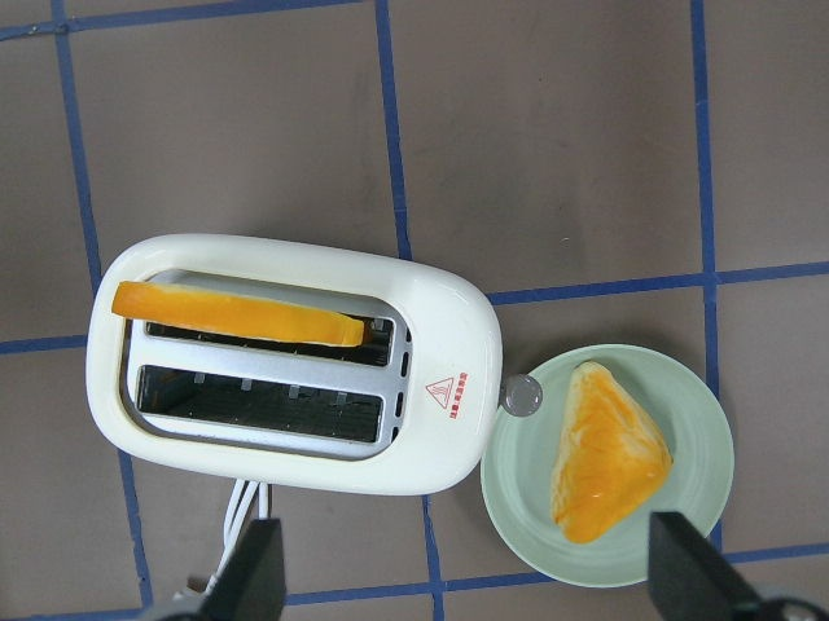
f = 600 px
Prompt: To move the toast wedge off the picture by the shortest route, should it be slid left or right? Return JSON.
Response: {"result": "right"}

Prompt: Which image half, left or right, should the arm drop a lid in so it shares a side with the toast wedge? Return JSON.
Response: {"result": "right"}

